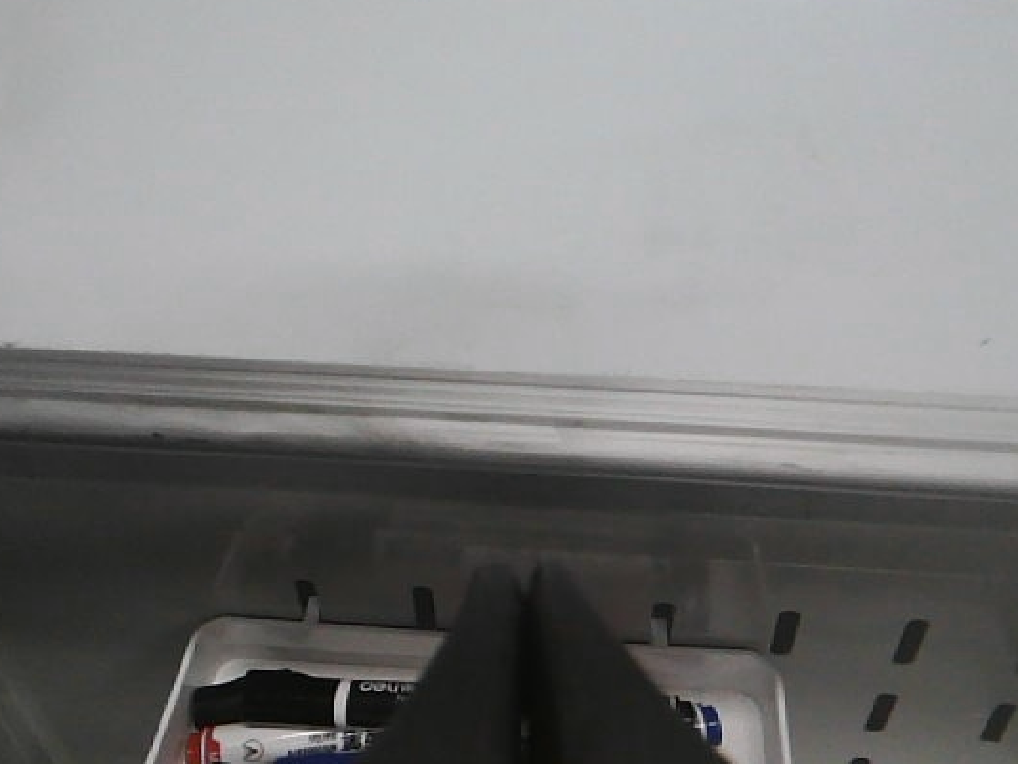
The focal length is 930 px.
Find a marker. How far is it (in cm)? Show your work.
Position in the image: (268, 696)
Edges: (302, 675), (302, 724)
Span in the image = 724 - 675 = 49 px
Real span ≈ 1.5 cm
Depth = focal length × real span / span in the image = 930 × 1.5 / 49 = 28.5 cm
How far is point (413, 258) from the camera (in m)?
0.20
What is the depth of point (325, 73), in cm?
20.7
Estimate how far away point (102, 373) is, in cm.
20.4
